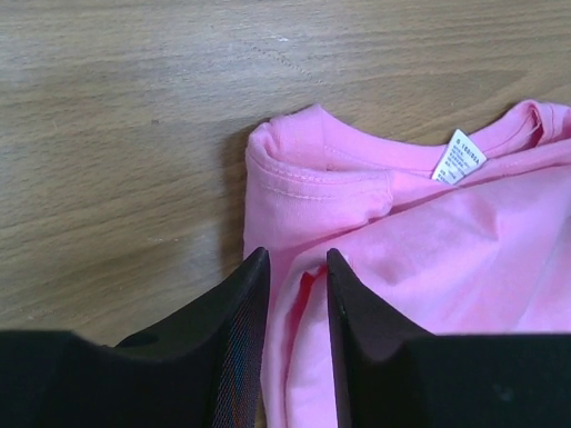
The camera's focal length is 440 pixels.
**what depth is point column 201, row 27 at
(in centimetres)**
approximately 17.1 centimetres

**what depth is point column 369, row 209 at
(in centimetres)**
approximately 19.1 centimetres

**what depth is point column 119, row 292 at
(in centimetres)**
approximately 17.7 centimetres

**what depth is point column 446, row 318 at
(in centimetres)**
approximately 21.0 centimetres

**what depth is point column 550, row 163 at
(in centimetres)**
approximately 25.6 centimetres

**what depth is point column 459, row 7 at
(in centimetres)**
approximately 22.7 centimetres

